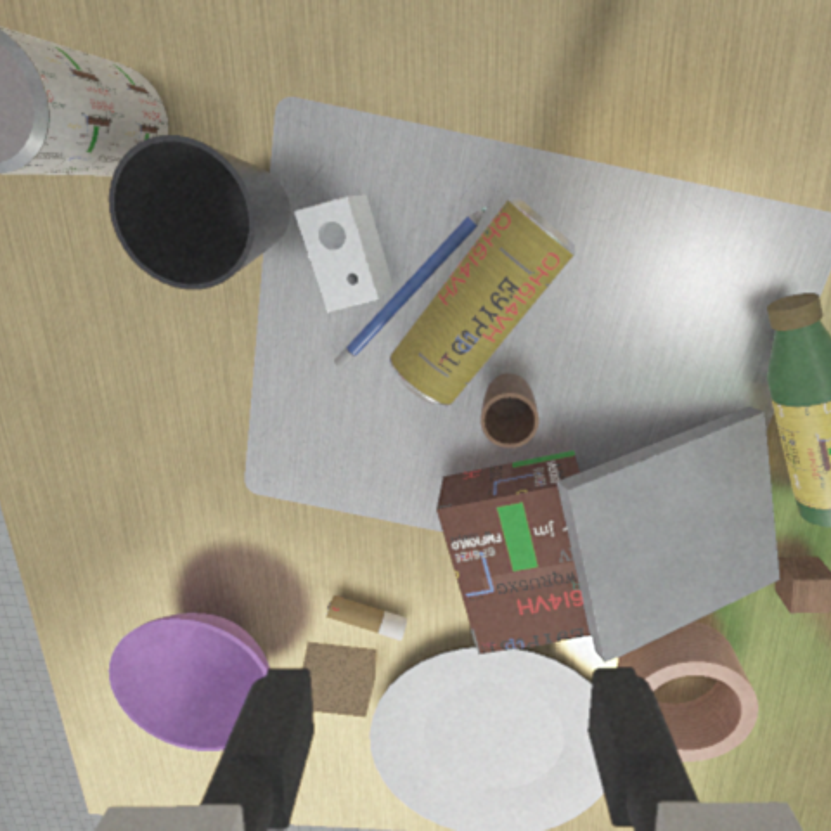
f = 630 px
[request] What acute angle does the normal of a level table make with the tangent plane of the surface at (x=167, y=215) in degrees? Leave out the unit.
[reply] 7
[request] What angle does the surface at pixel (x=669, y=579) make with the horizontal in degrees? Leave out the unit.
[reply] 23
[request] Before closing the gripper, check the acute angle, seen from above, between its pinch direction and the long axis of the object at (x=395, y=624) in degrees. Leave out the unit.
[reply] 18
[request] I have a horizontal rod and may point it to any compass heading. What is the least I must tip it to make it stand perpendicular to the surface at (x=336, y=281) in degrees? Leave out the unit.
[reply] 90
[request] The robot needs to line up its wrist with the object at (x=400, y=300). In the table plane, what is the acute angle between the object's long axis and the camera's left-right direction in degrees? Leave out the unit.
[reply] 48
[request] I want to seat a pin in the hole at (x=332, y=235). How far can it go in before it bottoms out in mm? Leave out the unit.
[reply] 13
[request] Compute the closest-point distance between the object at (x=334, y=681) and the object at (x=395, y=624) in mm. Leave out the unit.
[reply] 28
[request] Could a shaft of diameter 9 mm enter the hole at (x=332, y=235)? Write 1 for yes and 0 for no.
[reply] 1
